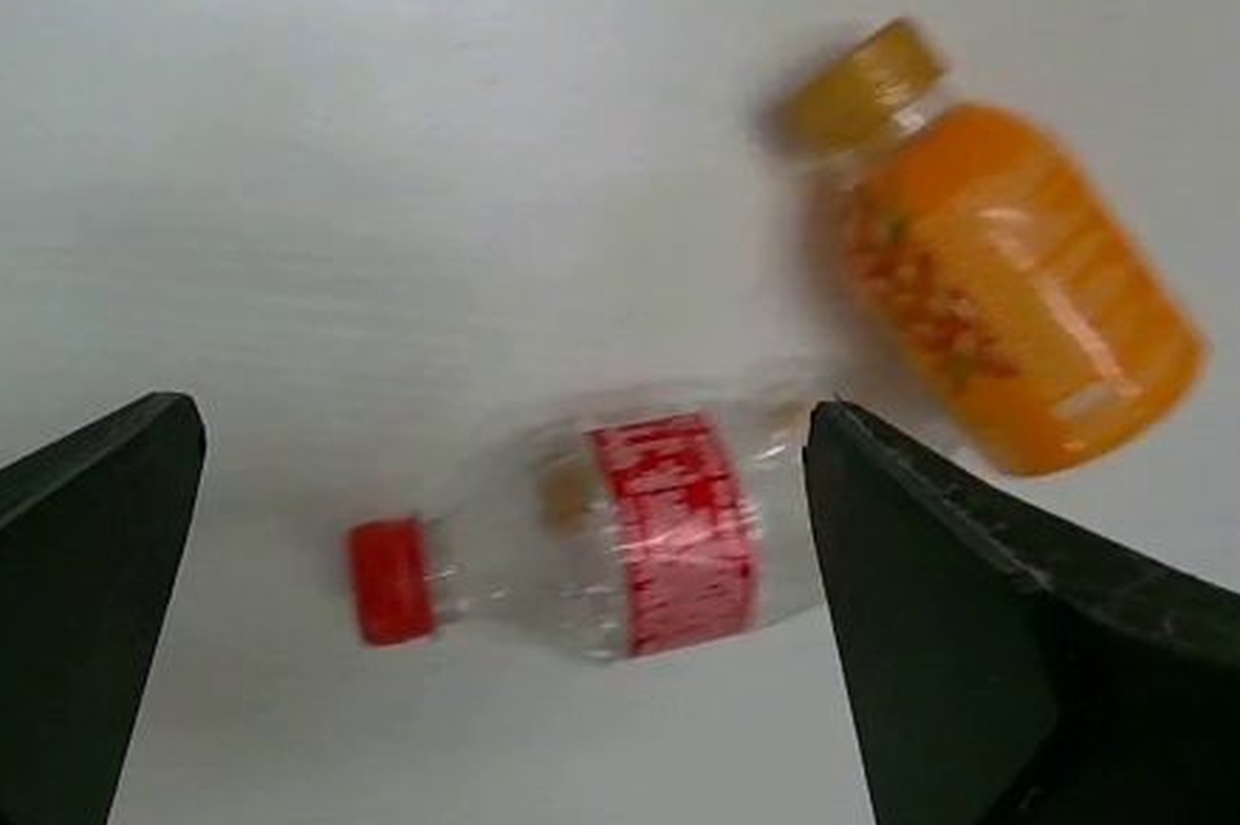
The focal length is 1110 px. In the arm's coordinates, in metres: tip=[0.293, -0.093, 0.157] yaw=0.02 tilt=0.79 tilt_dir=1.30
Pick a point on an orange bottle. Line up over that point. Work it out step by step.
Orange bottle: pixel (1021, 300)
Spot straight below the gripper: (362, 292)
Gap right in the image ≈ 0.148 m
Gap up in the image ≈ 0.002 m
Image right, in the arm's axes = (cos(yaw), sin(yaw)) = (cos(0.02), sin(0.02)) = (1.000, 0.020)
Image up, in the arm's axes = (-sin(yaw), cos(yaw)) = (-0.020, 1.000)
Move = gap right × image right + gap up × image up = 0.148 × (1.000, 0.020) + 0.002 × (-0.020, 1.000) = (0.148, 0.005) m
New position = tip + move = (0.293, -0.093) + (0.148, 0.005) = (0.441, -0.088) m
Distance to move = √(0.148² + 0.005²) = 0.148 m
Lined up to begin with (within 0.02 m)? 0.148 ≥ 0.02, so no
